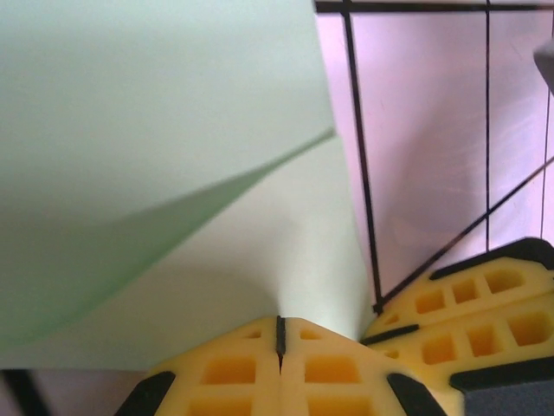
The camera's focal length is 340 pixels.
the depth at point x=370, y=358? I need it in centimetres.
6.8 cm.
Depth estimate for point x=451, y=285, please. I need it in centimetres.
11.9 cm.
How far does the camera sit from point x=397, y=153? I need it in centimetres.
12.3 cm.
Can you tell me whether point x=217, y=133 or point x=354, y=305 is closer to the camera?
Point x=217, y=133.
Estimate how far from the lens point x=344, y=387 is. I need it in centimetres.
5.9 cm.
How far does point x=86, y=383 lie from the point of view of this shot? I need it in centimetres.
6.7 cm.
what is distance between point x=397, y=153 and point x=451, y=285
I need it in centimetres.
5.0 cm.
